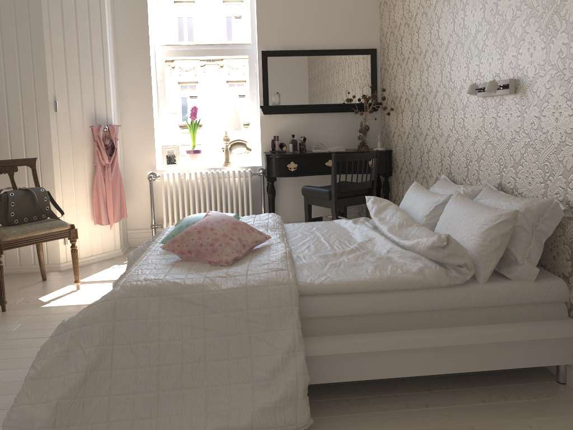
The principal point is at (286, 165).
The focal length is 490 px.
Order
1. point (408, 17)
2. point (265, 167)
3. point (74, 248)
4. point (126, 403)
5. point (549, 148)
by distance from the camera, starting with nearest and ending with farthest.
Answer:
point (126, 403), point (549, 148), point (74, 248), point (408, 17), point (265, 167)

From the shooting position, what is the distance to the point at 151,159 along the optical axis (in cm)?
445

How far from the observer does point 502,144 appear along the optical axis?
246 centimetres

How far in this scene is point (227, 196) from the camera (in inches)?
179

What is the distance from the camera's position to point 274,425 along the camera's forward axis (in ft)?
5.40

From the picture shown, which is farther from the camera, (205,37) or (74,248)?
(205,37)

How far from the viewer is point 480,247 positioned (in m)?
2.00

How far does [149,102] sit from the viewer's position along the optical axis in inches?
174

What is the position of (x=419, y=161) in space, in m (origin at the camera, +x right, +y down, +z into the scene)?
(0.98, -0.03, 3.62)

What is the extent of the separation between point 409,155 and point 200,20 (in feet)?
7.67

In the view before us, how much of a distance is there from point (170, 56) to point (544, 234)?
361 centimetres

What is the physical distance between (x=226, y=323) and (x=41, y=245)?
228 cm

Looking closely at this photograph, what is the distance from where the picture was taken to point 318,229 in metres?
2.82

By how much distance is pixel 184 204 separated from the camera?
14.8 feet

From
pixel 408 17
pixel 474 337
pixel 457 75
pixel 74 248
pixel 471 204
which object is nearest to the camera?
pixel 474 337

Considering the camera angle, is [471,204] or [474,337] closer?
[474,337]

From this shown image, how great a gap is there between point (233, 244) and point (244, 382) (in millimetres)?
578

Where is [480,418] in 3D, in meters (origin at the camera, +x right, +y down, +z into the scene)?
(0.71, 0.92, 1.80)

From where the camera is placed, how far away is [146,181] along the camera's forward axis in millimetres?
4466

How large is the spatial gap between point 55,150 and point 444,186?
283 centimetres

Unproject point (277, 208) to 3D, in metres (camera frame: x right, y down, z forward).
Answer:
(-0.08, 0.40, 4.59)

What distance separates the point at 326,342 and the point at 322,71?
3.08 metres

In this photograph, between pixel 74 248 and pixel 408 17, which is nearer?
pixel 74 248
